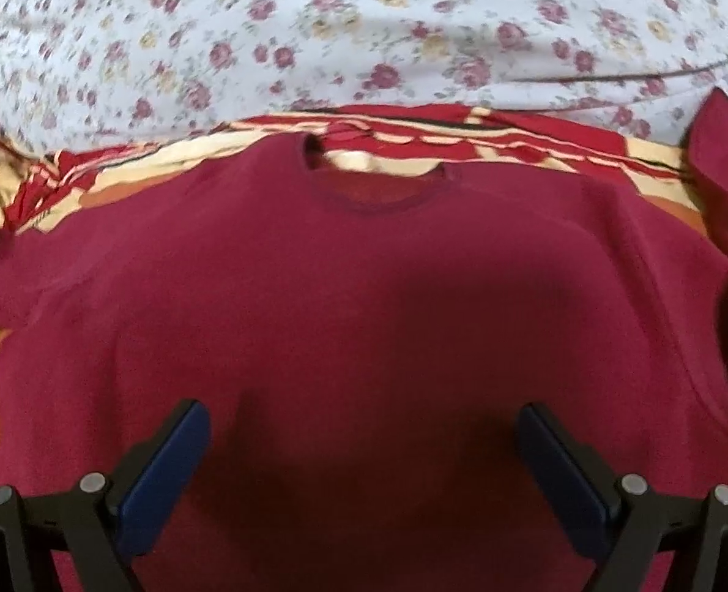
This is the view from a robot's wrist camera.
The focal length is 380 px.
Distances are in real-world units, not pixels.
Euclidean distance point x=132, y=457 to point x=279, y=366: 0.066 m.
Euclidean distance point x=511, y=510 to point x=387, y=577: 0.045 m.
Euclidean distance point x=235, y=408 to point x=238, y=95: 0.302 m.
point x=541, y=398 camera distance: 0.119 m.
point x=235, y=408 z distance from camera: 0.126 m.
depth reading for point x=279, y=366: 0.132 m.
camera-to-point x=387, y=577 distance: 0.093 m.
